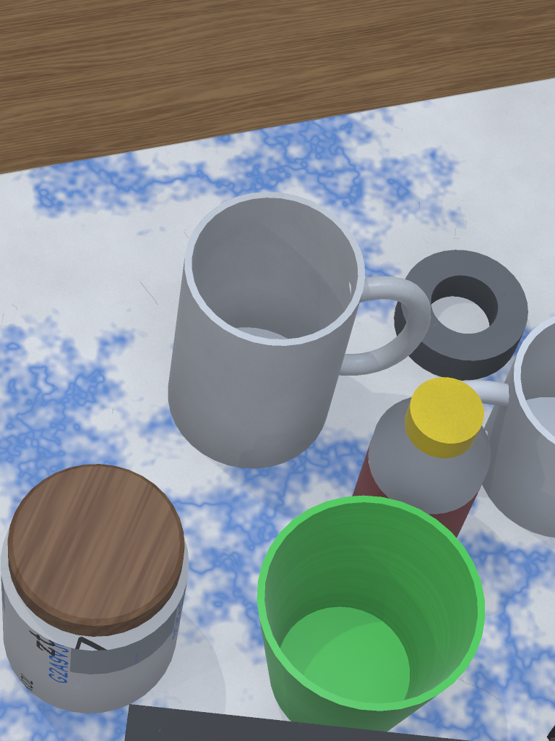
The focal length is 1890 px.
The point at 162,637 is less than 37 inches from camera, true? Return JSON. -> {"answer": true}
Camera distance of the mug located at 276,294? Report lengths in inches. Return JSON. -> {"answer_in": 33.9}
The cup located at 366,612 — depth? Report lengths in inches. Return JSON. -> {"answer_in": 32.4}
How far away does the bottle located at 430,452 sit from the point where this was shot? Report lengths in inches. Return JSON. -> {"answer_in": 29.8}
At what distance from the camera does the point at 79,133 appear? Report lengths in inches. Return JSON. -> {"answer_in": 74.3}
Quick check: how far is the point at 87,171 from the cup located at 366,612? Report lengths in inches. Return JSON. -> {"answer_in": 10.3}
the depth at the point at 349,610? Report lengths in inches. Return JSON. -> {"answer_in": 32.4}
Is the point at 87,171 at less than 60 inches from the camera? Return JSON. -> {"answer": true}
